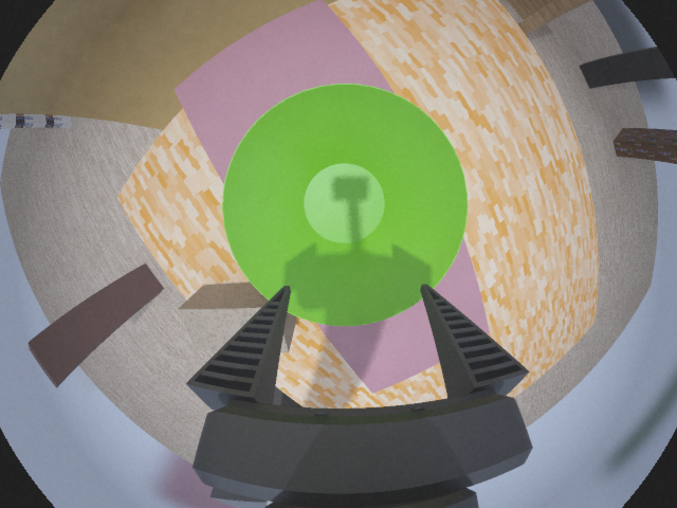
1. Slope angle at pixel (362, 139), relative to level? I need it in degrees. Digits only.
47
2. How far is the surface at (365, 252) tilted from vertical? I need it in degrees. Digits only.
44
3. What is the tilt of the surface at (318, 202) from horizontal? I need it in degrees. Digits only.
0
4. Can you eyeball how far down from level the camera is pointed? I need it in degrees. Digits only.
72
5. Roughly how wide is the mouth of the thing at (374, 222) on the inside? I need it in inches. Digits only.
9.5
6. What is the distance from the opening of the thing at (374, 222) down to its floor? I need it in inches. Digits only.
3.1
